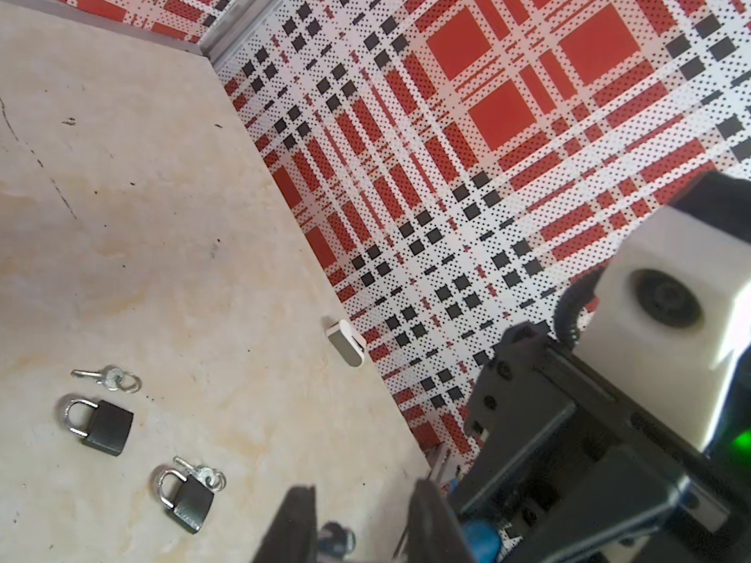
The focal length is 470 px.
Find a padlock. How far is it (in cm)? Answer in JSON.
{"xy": [187, 503], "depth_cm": 37.7}
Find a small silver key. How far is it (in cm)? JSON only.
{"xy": [123, 382], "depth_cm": 39.4}
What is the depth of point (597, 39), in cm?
60.1
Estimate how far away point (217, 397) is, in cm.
46.1
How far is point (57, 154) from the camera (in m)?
0.449
